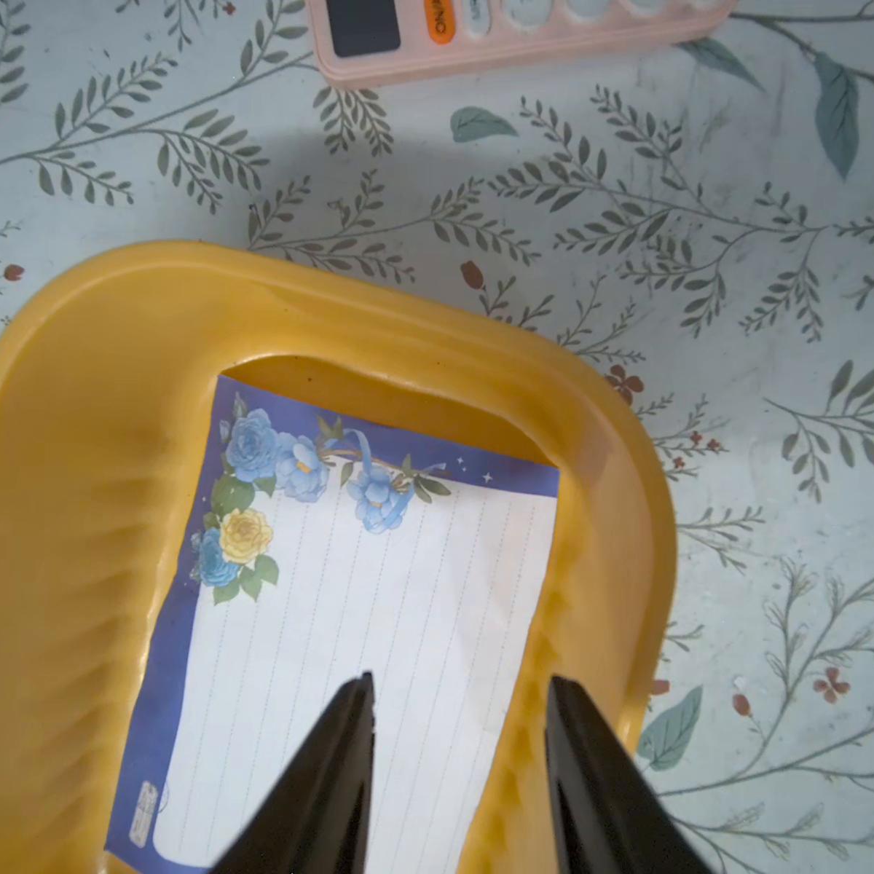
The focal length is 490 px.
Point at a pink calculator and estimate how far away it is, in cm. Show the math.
Location: (382, 41)
Edges: (315, 43), (664, 43)
Size in pixels = 664 - 315 = 349 px
True size ≈ 11.6 cm
Depth = focal length · true size / size in pixels = 490 · 11.6 / 349 = 16.3 cm
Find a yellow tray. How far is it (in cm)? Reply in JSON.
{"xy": [91, 398], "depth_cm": 13.3}
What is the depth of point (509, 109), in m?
0.171
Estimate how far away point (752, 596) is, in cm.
17.9
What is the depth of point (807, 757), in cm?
18.1
